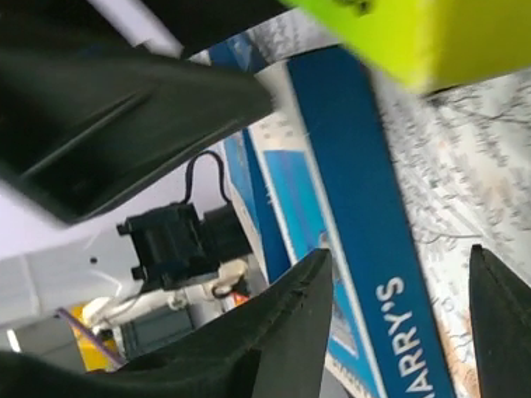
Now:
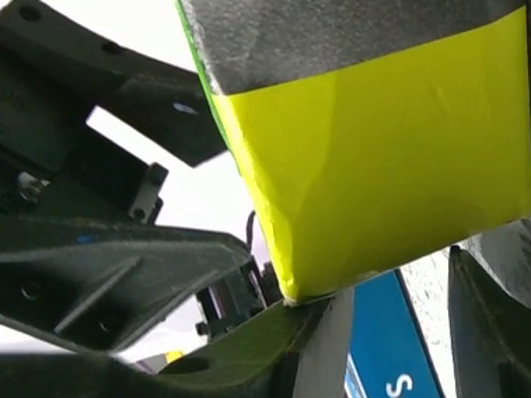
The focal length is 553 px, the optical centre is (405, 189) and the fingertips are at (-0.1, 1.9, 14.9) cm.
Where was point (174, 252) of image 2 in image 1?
[192, 88]
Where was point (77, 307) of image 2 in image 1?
[56, 150]
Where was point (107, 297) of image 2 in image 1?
[94, 145]
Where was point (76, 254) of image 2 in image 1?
[71, 72]
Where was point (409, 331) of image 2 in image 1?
[403, 234]
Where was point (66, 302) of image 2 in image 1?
[42, 143]
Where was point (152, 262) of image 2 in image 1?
[163, 99]
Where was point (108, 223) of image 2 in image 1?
[115, 41]
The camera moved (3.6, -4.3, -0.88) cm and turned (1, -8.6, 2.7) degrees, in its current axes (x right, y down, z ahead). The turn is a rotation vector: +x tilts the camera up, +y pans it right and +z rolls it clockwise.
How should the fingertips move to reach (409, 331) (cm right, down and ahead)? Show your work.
In image 1: (403, 234)
Lens distortion: small
With the camera's turn undone = (403, 234) rotated by (-1, 8.6, -2.7) degrees = (489, 242)
Parallax in y = 242 - 331 = -89 px
Pixels from centre = 242 - 189 = 53 px
Depth = (focal length * move down - pixels from centre * move ahead) / parallax = (553 * (-4.3) - 53 * (-0.88)) / (-89) = (-2377.9 - (-46.64)) / (-89) = -2331.26 / (-89) = 26.2 cm
Right of the camera = (x - centre x) * depth / focal length = (409 - 405) * 26.2 / 553 = 0.2 cm
Down from the camera = (y - centre y) * depth / focal length = (331 - 189) * 26.2 / 553 = 6.7 cm
From the fingertips = (right, down, depth) - fingertips = (0.2, 6.7, 26.2) - (-0.1, 1.9, 14.9) = (0.3, 4.8, 11.3) cm
Between the fingers? no
